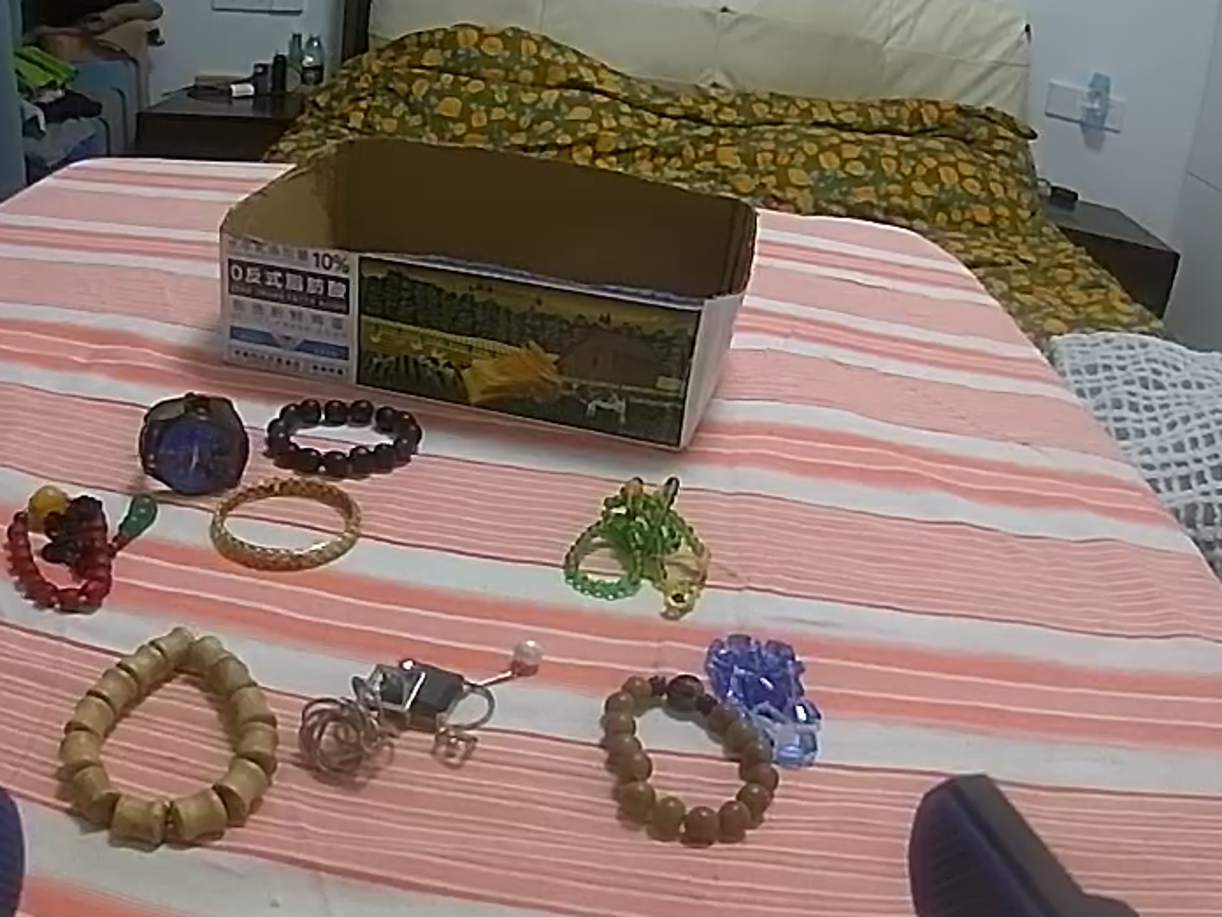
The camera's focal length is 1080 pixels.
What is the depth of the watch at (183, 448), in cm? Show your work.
Actual span ≈ 5.2 cm
Edges: (140, 460), (245, 433)
Span in pixels = √((245 − 140)² + (460 − 433)²) = 108 px
Distance from the camera = focal length × actual span / span in pixels = 1080 × 5.2 / 108 = 52.0 cm
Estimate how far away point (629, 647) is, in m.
0.429
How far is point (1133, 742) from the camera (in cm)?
37.7
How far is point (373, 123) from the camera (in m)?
2.316
